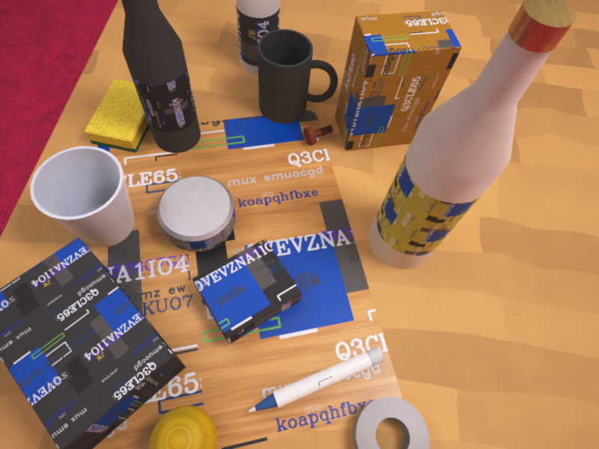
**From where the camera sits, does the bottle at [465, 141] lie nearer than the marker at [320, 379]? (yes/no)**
Yes

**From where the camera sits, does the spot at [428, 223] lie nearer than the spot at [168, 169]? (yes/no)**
Yes

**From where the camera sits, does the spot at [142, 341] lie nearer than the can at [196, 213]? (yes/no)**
Yes

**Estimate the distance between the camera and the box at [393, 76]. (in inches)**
17.9

